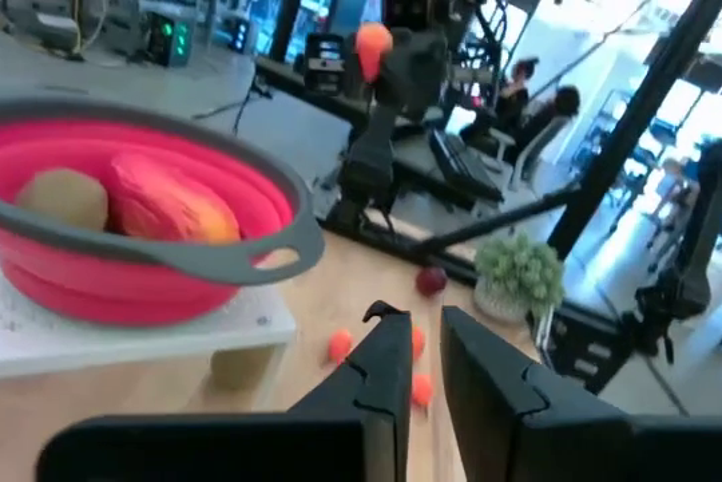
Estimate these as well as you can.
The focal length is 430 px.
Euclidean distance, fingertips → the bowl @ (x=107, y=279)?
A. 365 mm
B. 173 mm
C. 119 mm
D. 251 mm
B. 173 mm
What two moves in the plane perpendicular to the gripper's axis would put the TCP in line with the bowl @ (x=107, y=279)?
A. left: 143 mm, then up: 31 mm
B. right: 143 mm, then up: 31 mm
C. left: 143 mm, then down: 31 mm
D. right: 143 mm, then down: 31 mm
C. left: 143 mm, then down: 31 mm
